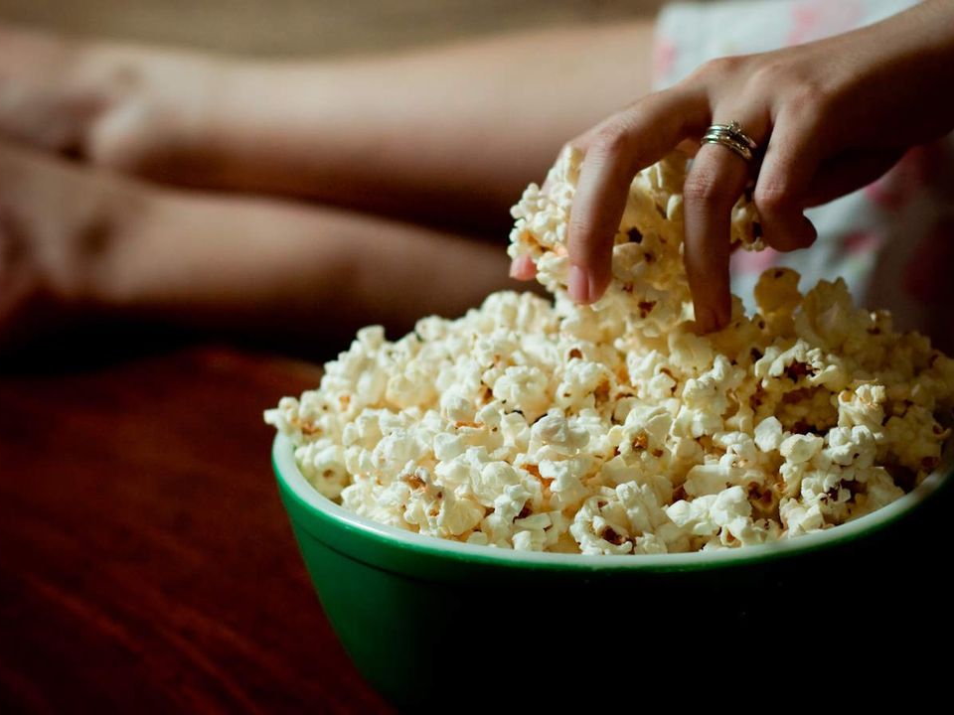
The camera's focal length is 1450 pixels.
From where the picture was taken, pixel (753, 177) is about 25.0 inches away.
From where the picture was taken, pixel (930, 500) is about 22.1 inches away.
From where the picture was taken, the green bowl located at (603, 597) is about 20.9 inches away.
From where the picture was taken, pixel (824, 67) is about 25.2 inches away.
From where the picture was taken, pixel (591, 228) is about 24.0 inches away.
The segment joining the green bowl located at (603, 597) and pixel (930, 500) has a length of 5.3 inches.
